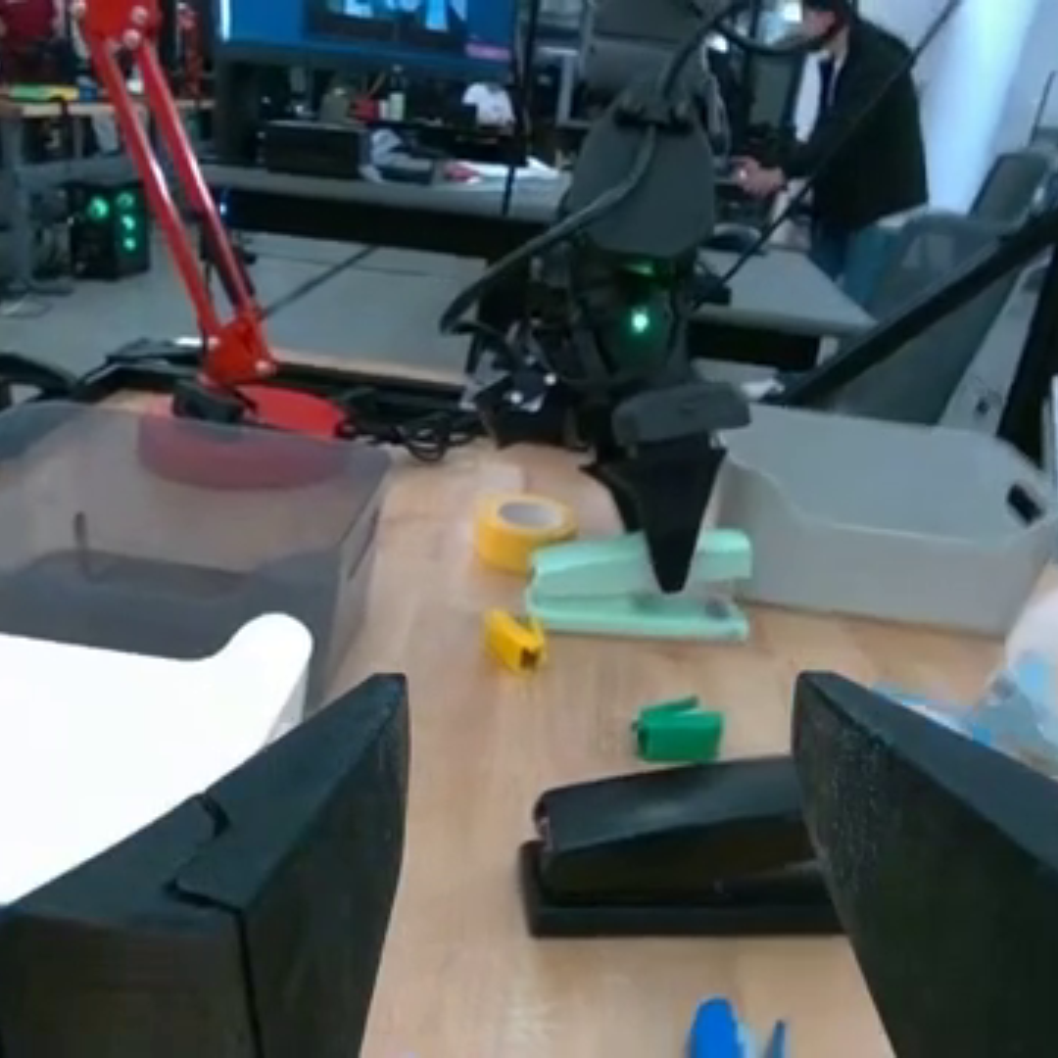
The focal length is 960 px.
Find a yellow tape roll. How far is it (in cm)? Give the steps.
Pixel: (524, 524)
Edge pixels: (477, 534), (571, 534)
Size in pixels = 571 - 477 = 94 px
Actual size: about 5.5 cm
Depth = focal length * actual size / size in pixels = 960 * 5.5 / 94 = 56.2 cm
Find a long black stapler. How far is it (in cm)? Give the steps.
Pixel: (668, 853)
Edge pixels: (676, 770), (681, 935)
Size in pixels = sqrt((681 - 676)^2 + (935 - 770)^2) = 165 px
Actual size: about 5.3 cm
Depth = focal length * actual size / size in pixels = 960 * 5.3 / 165 = 30.8 cm
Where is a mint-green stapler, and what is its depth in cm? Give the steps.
Pixel: (598, 598)
Edge pixels: (639, 536), (639, 636)
Size in pixels = 636 - 536 = 100 px
Actual size: about 5.3 cm
Depth = focal length * actual size / size in pixels = 960 * 5.3 / 100 = 50.9 cm
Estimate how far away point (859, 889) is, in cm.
9.0
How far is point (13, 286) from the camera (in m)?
4.474
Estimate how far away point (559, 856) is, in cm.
30.3
